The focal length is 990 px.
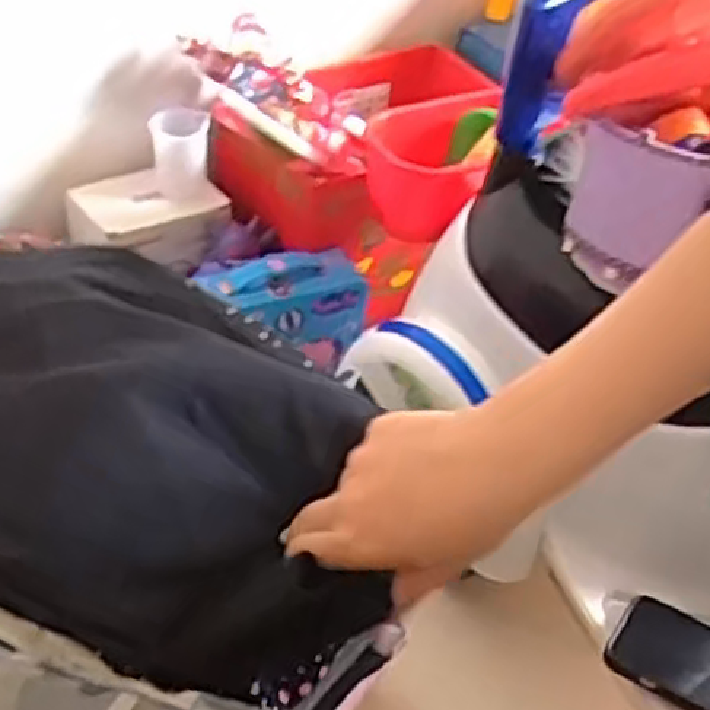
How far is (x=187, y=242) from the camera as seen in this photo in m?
1.01

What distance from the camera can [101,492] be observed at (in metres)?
0.48

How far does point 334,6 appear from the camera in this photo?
131.8cm

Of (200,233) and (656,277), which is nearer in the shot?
(656,277)

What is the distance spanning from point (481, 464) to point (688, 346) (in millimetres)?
89

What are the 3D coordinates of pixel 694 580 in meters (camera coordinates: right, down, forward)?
(0.241, 0.161, 0.709)

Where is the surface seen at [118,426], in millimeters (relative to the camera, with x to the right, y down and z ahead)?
(-120, 36, 496)

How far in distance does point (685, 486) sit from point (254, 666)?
13.36 inches

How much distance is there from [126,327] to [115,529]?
127mm

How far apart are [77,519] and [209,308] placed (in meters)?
0.17

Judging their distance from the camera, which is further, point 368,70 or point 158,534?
point 368,70

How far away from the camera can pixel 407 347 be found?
783mm

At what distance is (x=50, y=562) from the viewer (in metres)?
0.47

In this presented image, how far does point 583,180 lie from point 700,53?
9.4 centimetres

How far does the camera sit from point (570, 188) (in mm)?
693

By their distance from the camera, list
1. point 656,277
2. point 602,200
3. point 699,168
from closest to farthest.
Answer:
point 656,277 → point 699,168 → point 602,200

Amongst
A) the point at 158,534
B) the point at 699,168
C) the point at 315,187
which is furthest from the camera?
the point at 315,187

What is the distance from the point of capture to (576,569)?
727 mm

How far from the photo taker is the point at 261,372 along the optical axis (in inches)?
21.29

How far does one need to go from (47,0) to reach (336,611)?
712 millimetres

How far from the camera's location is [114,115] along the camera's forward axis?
3.464ft

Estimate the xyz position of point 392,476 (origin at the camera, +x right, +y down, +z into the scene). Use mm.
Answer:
(16, 51, 412)

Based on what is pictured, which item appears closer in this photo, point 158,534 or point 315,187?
point 158,534
